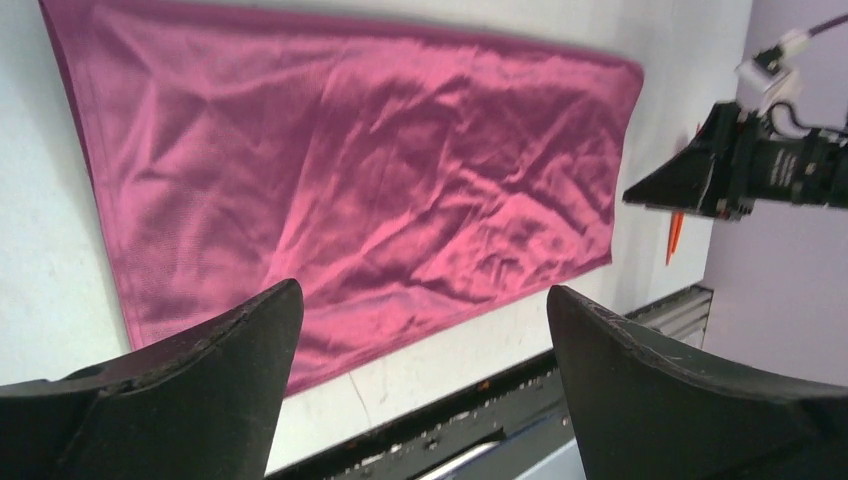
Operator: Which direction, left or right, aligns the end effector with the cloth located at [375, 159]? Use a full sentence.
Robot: To reach the cloth, the hand has to go left.
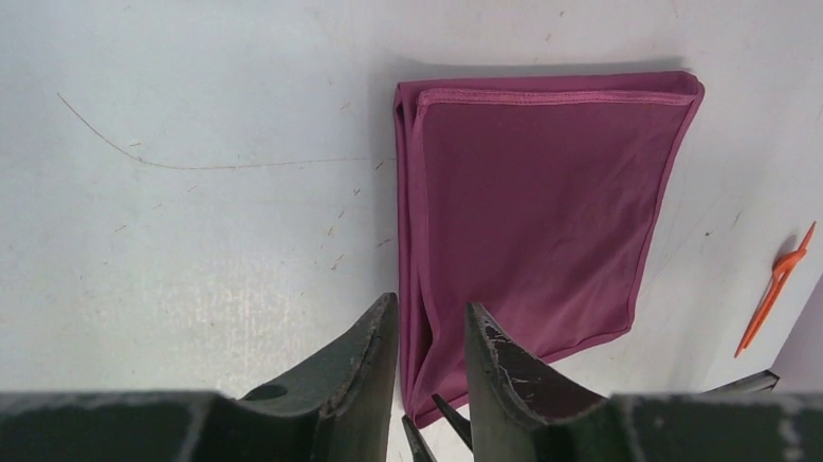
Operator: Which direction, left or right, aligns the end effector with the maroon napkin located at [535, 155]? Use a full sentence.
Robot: To reach the maroon napkin, the hand has to go right.
